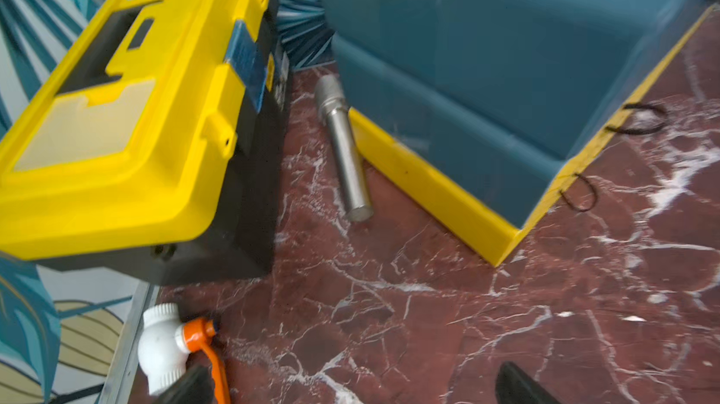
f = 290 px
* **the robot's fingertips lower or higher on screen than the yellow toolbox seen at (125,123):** lower
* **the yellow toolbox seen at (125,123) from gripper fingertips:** 21.7cm
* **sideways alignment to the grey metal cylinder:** 0.8cm to the left
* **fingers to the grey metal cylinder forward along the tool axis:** 28.0cm
